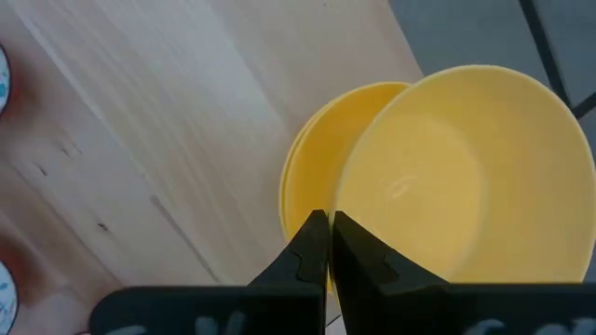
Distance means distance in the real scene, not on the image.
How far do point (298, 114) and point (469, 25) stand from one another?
1.49 metres

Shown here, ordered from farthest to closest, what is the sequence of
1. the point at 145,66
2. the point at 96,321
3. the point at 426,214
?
the point at 145,66 > the point at 426,214 > the point at 96,321

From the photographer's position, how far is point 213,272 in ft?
0.64

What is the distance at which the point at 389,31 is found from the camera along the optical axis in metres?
0.21

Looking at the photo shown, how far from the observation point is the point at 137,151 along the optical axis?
0.573 feet

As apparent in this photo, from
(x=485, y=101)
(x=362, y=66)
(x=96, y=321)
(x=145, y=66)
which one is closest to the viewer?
(x=96, y=321)

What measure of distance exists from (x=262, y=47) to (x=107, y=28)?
0.09m

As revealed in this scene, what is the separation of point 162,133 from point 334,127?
0.10 meters

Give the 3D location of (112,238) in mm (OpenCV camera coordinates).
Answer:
(-193, 72, 310)

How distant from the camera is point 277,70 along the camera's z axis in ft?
0.62

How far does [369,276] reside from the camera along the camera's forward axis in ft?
0.20

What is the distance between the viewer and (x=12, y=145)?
0.28 m

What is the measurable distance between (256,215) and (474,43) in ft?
5.01

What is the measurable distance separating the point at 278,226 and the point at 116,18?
6.06 inches

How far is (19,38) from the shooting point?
0.894 feet

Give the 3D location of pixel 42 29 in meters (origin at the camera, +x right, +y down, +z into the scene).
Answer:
(-0.135, -0.074, 0.157)

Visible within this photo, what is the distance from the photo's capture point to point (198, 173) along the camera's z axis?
0.606 ft

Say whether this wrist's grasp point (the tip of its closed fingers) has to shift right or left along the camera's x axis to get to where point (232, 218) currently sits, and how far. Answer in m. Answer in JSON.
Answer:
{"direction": "left", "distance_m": 0.053}

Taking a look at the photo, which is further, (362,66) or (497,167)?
(362,66)

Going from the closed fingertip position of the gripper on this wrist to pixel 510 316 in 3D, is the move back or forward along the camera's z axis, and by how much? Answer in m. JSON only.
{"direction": "back", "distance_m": 0.073}

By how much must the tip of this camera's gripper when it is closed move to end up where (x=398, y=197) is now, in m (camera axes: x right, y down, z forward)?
(0.037, -0.005, 0.035)

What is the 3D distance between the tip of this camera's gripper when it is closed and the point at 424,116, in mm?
65

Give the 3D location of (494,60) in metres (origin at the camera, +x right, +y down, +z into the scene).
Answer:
(0.903, -0.500, 1.379)

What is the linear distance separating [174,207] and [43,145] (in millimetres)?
203

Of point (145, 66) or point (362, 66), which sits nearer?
point (145, 66)

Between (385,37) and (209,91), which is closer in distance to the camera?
(209,91)

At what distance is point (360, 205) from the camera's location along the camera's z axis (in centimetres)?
13.6
